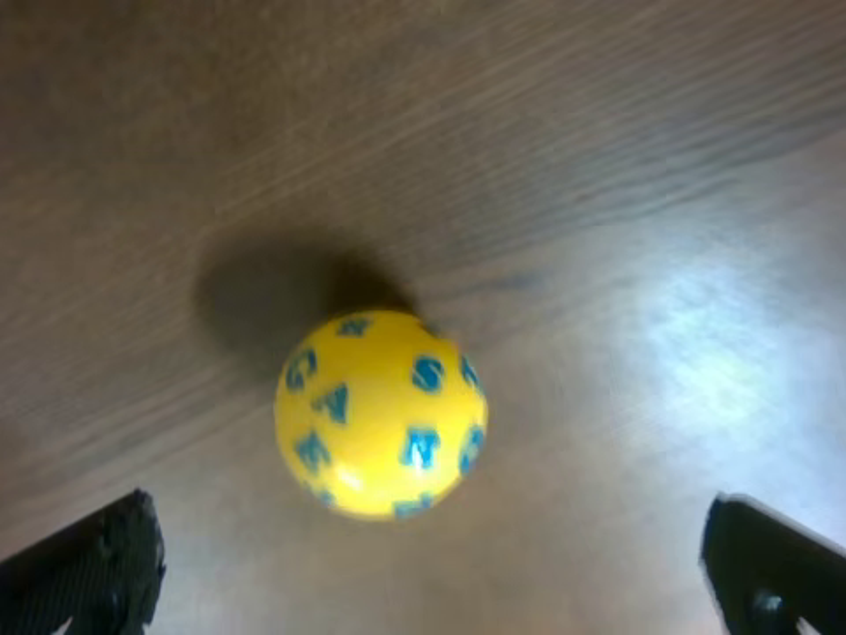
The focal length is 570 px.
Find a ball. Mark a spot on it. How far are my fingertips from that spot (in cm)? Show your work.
Where the fingertips would meet: at (434, 525), depth ≈ 9.5 cm
Ball: at (379, 394), depth ≈ 15.2 cm
Forward = object depth - fingertip depth = 15.2 - 9.5 = 5.7 cm
Right of the fingertips ≈ -1.5 cm
Down from the fingertips ≈ -1.4 cm
Straight-line distance = √(forward² + right² + down²) = √(5.7² + (-1.5)² + (-1.4)²) = 6.1 cm
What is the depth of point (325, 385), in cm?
15.5
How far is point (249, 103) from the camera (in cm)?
17.4
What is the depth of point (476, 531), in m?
0.253
